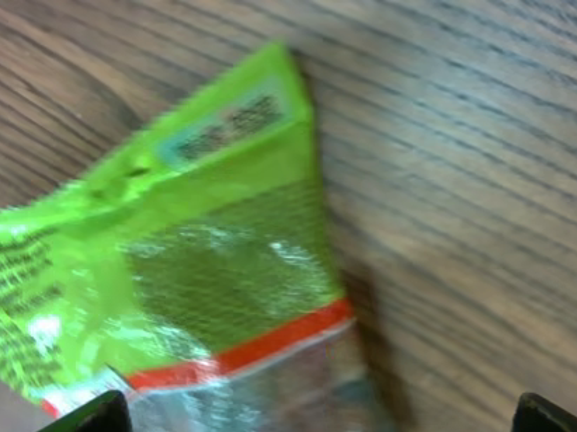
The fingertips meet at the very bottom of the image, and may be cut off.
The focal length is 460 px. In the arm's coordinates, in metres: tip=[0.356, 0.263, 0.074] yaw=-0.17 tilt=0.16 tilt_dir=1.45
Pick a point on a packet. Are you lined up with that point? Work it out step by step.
Packet: at (146, 286)
Spot straight below the gripper: (320, 318)
Offset right in the picture ≈ -0.051 m
Offset up in the picture ≈ 0.013 m
Picture right, in the arm's axes = (cos(yaw), sin(yaw)) = (cos(-0.17), sin(-0.17)) = (0.986, -0.169)
Picture up, in the arm's axes = (-sin(yaw), cos(yaw)) = (0.169, 0.986)
Move = offset right * picture right + offset up * picture up = -0.051 * (0.986, -0.169) + 0.013 * (0.169, 0.986) = (-0.048, 0.021) m
New position = tip + move = (0.356, 0.263) + (-0.048, 0.021) = (0.308, 0.284) m
Distance to move = sqrt((-0.048)^2 + 0.021^2) = 0.052 m
Lined up (within 0.02 m)? 0.052 >= 0.02, so no
